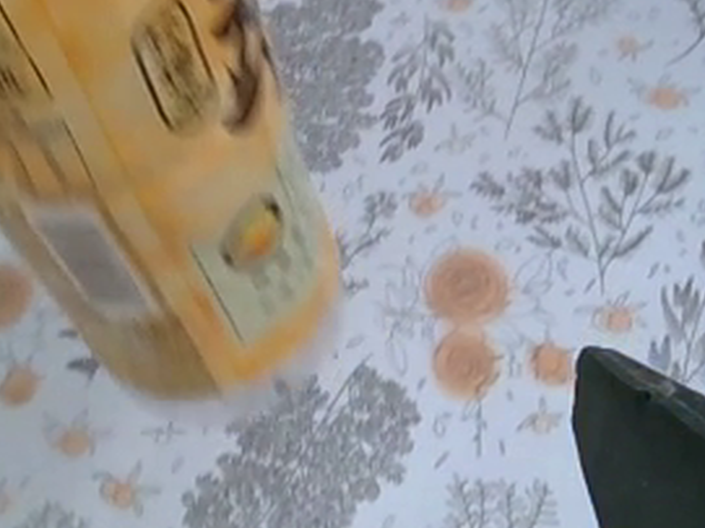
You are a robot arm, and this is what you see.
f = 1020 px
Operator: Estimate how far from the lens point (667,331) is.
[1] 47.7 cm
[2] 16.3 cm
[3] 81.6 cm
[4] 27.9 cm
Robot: [1] 47.7 cm
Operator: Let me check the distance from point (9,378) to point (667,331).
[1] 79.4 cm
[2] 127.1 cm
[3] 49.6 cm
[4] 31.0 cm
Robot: [4] 31.0 cm
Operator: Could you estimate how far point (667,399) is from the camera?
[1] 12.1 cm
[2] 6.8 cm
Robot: [1] 12.1 cm
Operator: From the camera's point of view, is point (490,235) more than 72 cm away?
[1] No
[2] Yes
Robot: [1] No
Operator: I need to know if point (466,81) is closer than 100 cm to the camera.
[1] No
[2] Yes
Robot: [2] Yes
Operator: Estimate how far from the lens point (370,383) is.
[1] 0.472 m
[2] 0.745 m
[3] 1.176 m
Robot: [1] 0.472 m
